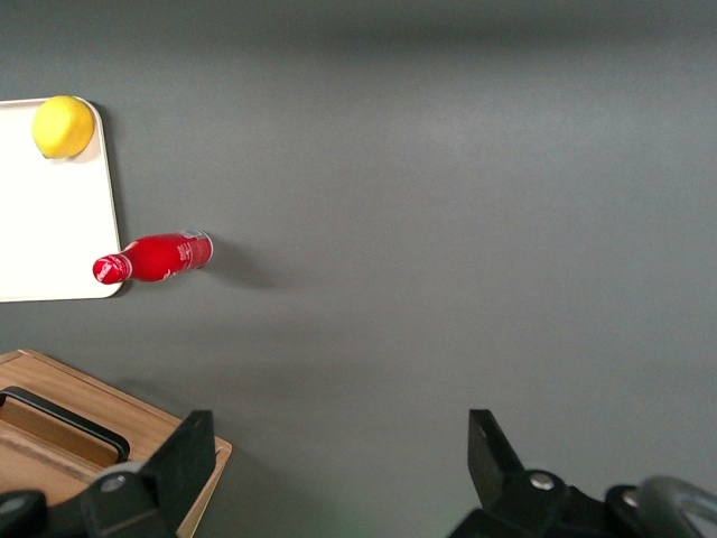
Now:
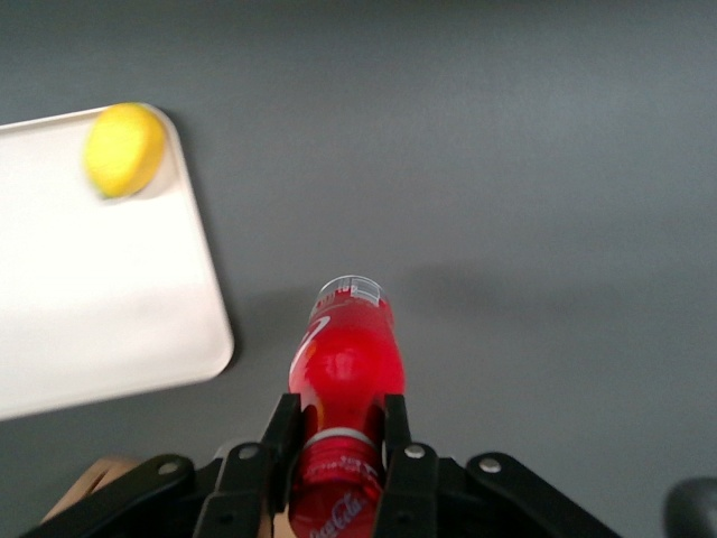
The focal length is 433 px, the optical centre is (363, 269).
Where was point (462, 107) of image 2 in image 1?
[301, 128]
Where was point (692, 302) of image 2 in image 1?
[477, 306]
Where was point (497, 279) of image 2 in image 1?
[319, 261]
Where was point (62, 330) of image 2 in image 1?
[7, 246]
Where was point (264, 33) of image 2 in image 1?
[170, 61]
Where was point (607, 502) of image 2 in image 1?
[400, 466]
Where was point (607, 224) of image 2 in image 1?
[408, 231]
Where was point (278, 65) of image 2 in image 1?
[176, 84]
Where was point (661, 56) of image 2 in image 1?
[455, 110]
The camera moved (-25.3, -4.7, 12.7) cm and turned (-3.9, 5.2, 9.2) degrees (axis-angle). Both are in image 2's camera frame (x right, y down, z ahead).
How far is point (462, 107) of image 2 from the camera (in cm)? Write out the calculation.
Match in image 1: (301, 128)
Lens distortion: small
Without the rotation = (301, 128) rotated by (3.9, -5.2, -9.2) degrees = (233, 107)
Shift in x = 233 - 462 = -229 px
Pixels from centre = 233 - 363 = -130 px
Depth = (focal length * move right - pixels from centre * move ahead) / shift = (433 * (-25.3) - (-130) * 12.7) / (-229) = (-10954.9 - (-1651)) / (-229) = -9303.9 / (-229) = 40.6 cm
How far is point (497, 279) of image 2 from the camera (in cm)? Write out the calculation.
Match in image 1: (319, 261)
Lens distortion: small
Without the rotation = (319, 261) rotated by (3.9, -5.2, -9.2) degrees = (276, 242)
Shift in x = 276 - 497 = -221 px
Pixels from centre = 276 - 363 = -87 px
Depth = (focal length * move right - pixels from centre * move ahead) / shift = (433 * (-25.3) - (-87) * 12.7) / (-221) = (-10954.9 - (-1104.9)) / (-221) = -9850 / (-221) = 44.6 cm
